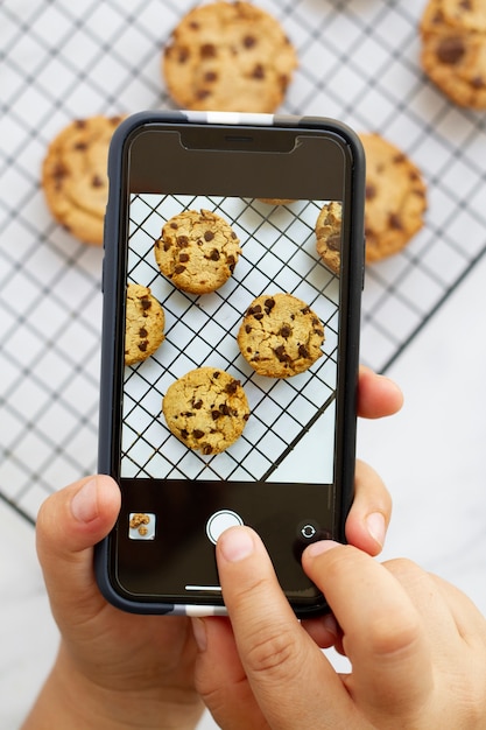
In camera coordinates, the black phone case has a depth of 15 in.
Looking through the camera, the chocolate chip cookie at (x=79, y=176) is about 19 in away.
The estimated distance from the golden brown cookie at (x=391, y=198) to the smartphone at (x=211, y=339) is 6 in.
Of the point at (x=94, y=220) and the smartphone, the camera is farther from the point at (x=94, y=220).
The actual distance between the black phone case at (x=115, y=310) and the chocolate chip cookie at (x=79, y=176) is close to 5 in.
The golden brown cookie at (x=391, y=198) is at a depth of 19 in.
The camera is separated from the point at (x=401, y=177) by 19 in.
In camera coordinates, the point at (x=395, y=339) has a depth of 20 in.
